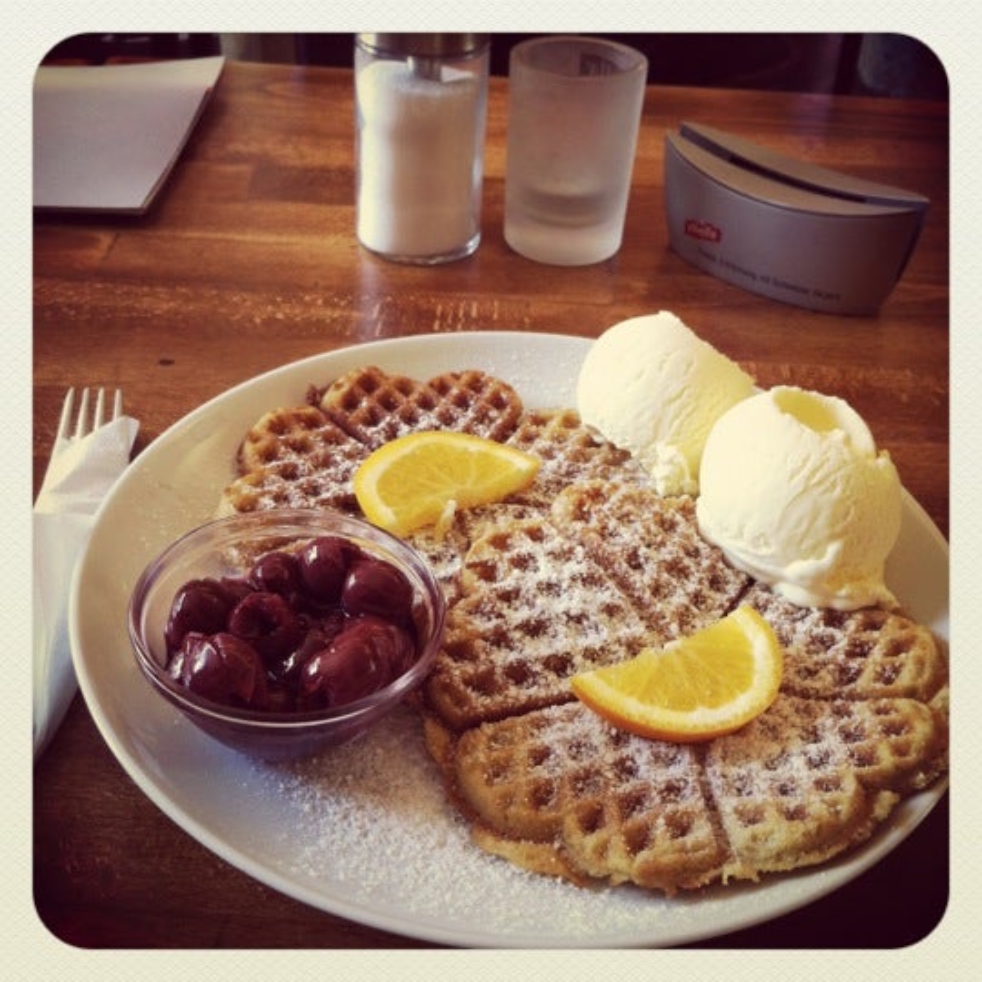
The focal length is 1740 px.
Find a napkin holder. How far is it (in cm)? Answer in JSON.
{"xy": [786, 222], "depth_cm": 82.1}
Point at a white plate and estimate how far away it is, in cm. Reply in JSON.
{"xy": [360, 791], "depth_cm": 56.8}
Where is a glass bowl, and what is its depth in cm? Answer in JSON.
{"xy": [235, 561], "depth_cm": 61.9}
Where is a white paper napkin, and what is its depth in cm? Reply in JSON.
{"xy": [62, 555], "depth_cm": 63.7}
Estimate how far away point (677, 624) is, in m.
0.625
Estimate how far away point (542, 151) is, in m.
0.839
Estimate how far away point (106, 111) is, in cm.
91.9
